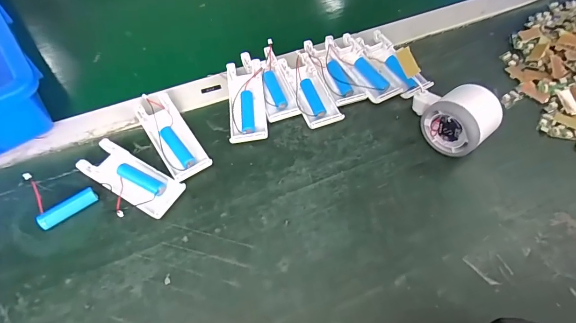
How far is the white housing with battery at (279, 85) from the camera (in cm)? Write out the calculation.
Opposite edges: (269, 38), (287, 118)
True span ≈ 9.6 cm
Span in pixels = √((287 − 269)² + (118 − 38)²) = 82 px
Focal length ≈ 340 px
Distance from the camera = focal length × true span / span in pixels = 340 × 9.6 / 82 = 39.8 cm
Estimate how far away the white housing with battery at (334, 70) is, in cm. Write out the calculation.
Opposite edges: (309, 40), (347, 104)
True span ≈ 9.0 cm
Span in pixels = √((347 − 309)² + (104 − 40)²) = 74 px
Distance from the camera = focal length × true span / span in pixels = 340 × 9.0 / 74 = 41.4 cm
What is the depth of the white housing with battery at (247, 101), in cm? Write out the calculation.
Opposite edges: (233, 63), (240, 143)
True span ≈ 9.0 cm
Span in pixels = √((240 − 233)² + (143 − 63)²) = 80 px
Distance from the camera = focal length × true span / span in pixels = 340 × 9.0 / 80 = 38.2 cm
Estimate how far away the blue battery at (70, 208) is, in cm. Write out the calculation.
Opposite edges: (38, 225), (95, 193)
True span ≈ 6.0 cm
Span in pixels = √((95 − 38)² + (225 − 193)²) = 65 px
Distance from the camera = focal length × true span / span in pixels = 340 × 6.0 / 65 = 31.4 cm
